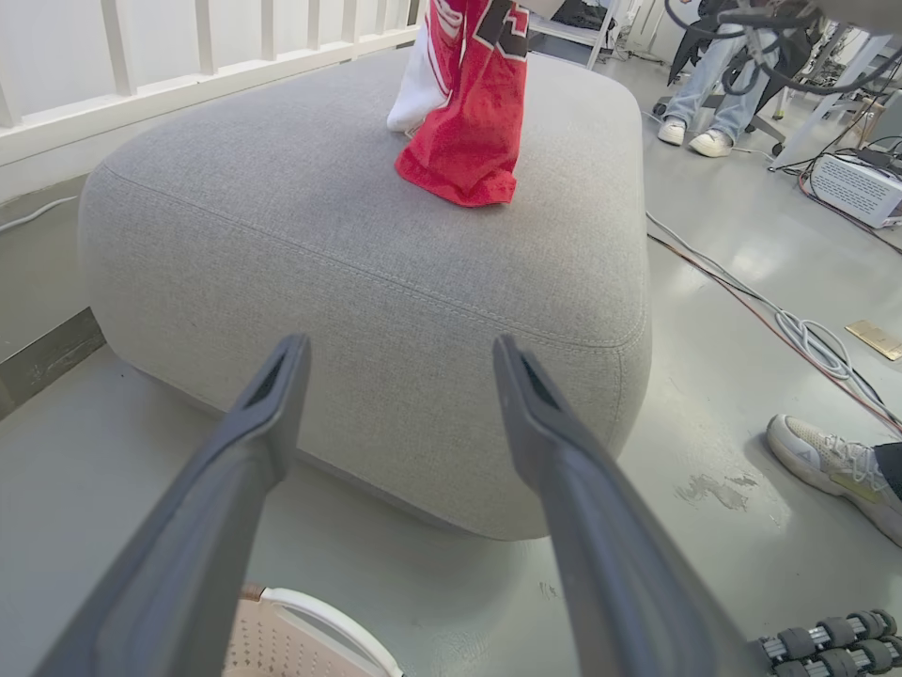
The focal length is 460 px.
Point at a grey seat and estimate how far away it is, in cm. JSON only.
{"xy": [349, 216], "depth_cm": 36.4}
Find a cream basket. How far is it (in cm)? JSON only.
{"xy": [311, 621], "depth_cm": 34.2}
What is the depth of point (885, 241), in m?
1.54
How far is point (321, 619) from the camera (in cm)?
31.2
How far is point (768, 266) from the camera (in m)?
1.21
